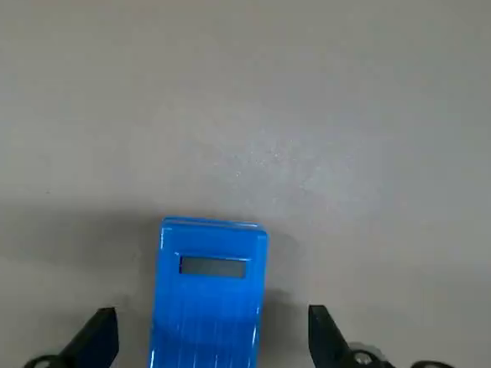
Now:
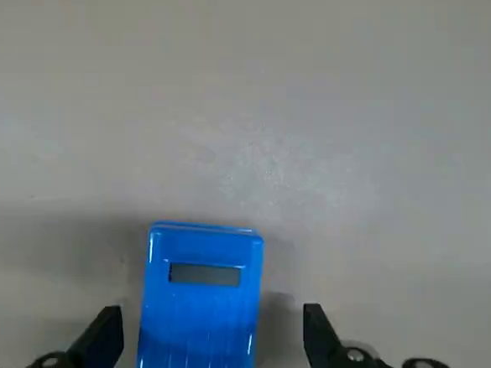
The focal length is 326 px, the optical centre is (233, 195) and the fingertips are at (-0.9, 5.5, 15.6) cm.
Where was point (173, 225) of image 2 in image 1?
[182, 220]
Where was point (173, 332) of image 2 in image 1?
[182, 322]
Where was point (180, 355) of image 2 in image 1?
[189, 347]
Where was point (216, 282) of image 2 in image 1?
[222, 274]
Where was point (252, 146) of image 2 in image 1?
[256, 145]
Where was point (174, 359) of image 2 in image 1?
[184, 351]
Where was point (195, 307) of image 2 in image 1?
[203, 298]
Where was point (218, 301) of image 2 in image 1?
[225, 293]
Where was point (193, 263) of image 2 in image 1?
[202, 256]
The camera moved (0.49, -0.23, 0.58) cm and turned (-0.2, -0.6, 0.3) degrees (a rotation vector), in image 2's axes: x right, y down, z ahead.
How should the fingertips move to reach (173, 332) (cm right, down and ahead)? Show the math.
Match in image 1: (182, 322)
Lens distortion: small
With the camera's turn undone = (182, 322) rotated by (0.2, 0.6, -0.3) degrees = (186, 321)
Disparity in x = 186 - 173 = 13 px
Pixels from centre = 186 - 233 = -47 px
Depth = (focal length * move right - pixels from centre * move ahead) / disparity = (326 * 0.49 - (-47) * 0.58) / 13 = (159.74 - (-27.26)) / 13 = 187 / 13 = 14.4 cm
Right of the camera = (x - centre x) * depth / focal length = (173 - 233) * 14.4 / 326 = -2.7 cm
Down from the camera = (y - centre y) * depth / focal length = (332 - 195) * 14.4 / 326 = 6.1 cm
From the fingertips = (right, down, depth) - fingertips = (-2.7, 6.1, 14.4) - (-0.9, 5.5, 15.6) = (-1.8, 0.6, -1.2) cm
Would the fingertips close on that exact spot? yes
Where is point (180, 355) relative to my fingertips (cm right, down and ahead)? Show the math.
Match in image 1: (189, 347)
Lens distortion: small, but there's too little parallax to triangulate reliably
Estimated depth ≈ 14.0 cm
Right of the camera = (x - centre x) * depth / focal length = (180 - 233) * 14.0 / 326 = -2.3 cm
Down from the camera = (y - centre y) * depth / focal length = (355 - 195) * 14.0 / 326 = 6.9 cm
From the fingertips = (right, down, depth) - fingertips = (-2.3, 6.9, 14.0) - (-0.9, 5.5, 15.6) = (-1.4, 1.4, -1.6) cm
Would the fingertips close on that exact spot? maybe
